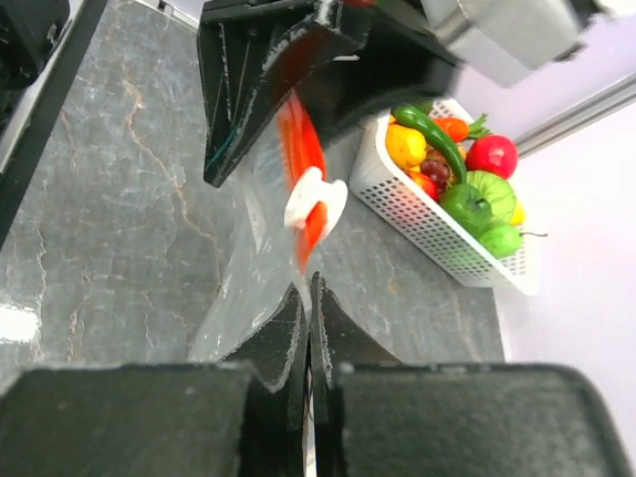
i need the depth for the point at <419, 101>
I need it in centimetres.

Maybe 19.2 cm.

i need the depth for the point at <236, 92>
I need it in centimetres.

Maybe 19.8 cm.

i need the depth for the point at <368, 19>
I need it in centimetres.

Maybe 14.9 cm.

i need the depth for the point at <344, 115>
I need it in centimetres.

Maybe 20.7 cm.

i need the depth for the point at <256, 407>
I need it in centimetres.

Maybe 4.1 cm.

